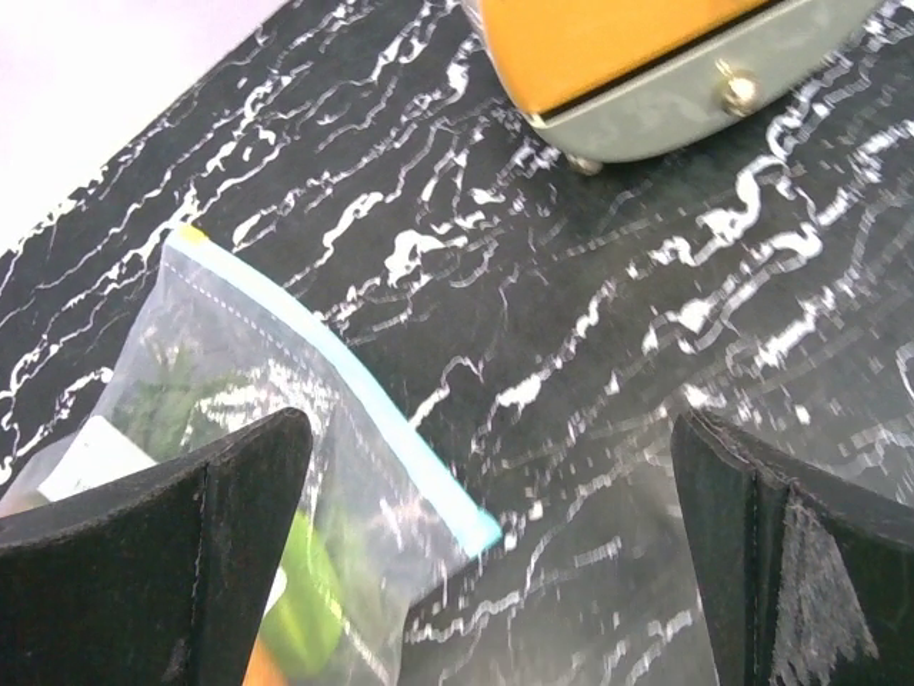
sideways alignment to the zipper seen at x=374, y=389 - left 5.9 centimetres
the zipper seen at x=374, y=389 forward separation from the jaw tips along the gripper's axis - 8.8 centimetres
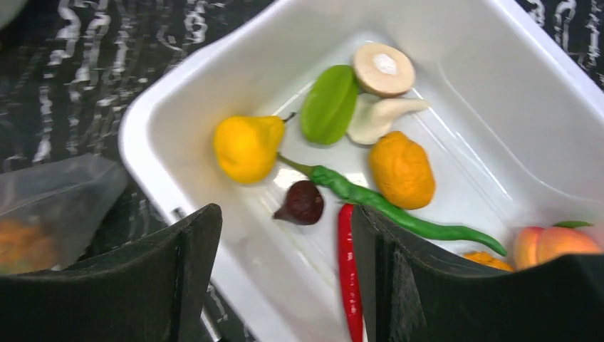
sideways alignment to the yellow pear seen at x=248, y=146 - left 4.4 centimetres
the yellow pear seen at x=248, y=146 forward separation from the jaw tips along the gripper's axis - 14.0 centimetres
